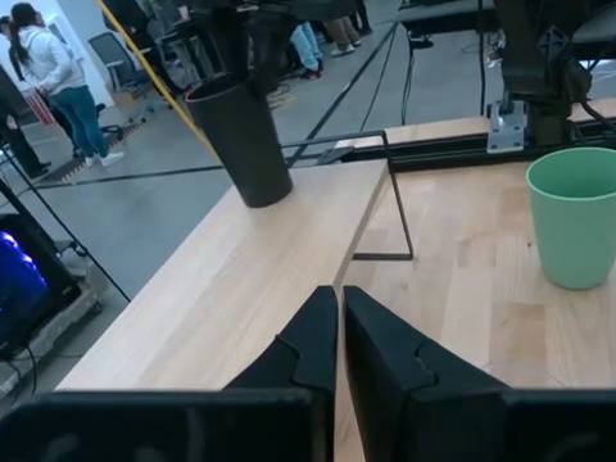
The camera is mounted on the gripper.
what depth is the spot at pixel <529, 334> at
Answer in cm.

39.6

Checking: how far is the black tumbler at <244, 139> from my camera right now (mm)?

406

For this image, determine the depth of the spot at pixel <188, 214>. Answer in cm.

273.6

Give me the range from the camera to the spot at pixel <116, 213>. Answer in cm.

315.3

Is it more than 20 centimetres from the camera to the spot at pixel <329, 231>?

yes

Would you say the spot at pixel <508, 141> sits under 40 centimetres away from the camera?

no

